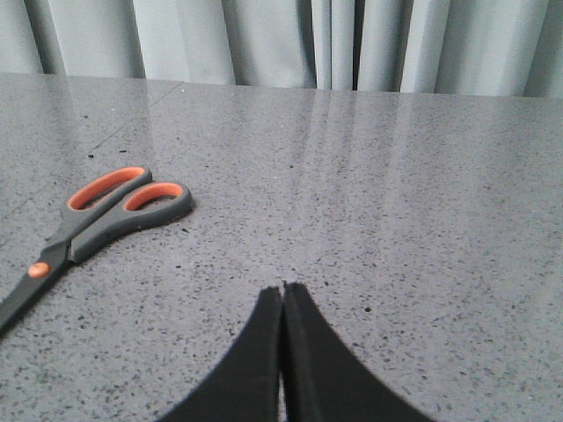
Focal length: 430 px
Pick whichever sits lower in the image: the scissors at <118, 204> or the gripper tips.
The gripper tips.
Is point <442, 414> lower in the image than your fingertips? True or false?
True.
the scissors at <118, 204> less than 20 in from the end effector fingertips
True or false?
True.
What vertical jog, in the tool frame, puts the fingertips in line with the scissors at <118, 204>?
1.2 in down.
